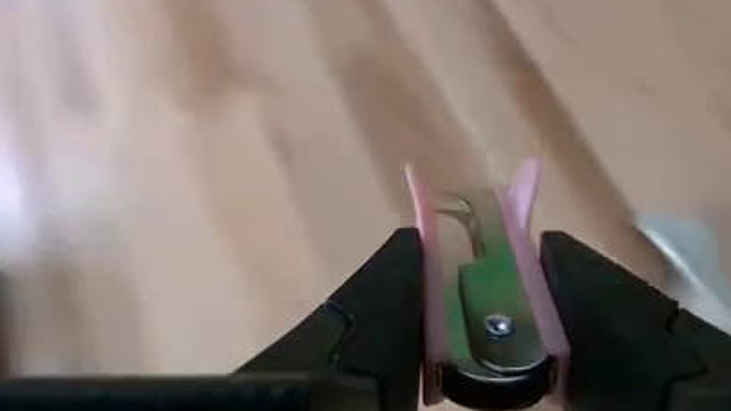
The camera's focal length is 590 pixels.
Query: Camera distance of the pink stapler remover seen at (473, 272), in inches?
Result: 3.8 in
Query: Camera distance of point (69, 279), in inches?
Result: 13.1 in
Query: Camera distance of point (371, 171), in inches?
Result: 10.9 in
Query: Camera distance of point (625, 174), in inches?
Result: 9.1 in
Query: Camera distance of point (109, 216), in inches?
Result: 13.2 in
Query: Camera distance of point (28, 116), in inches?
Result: 15.0 in
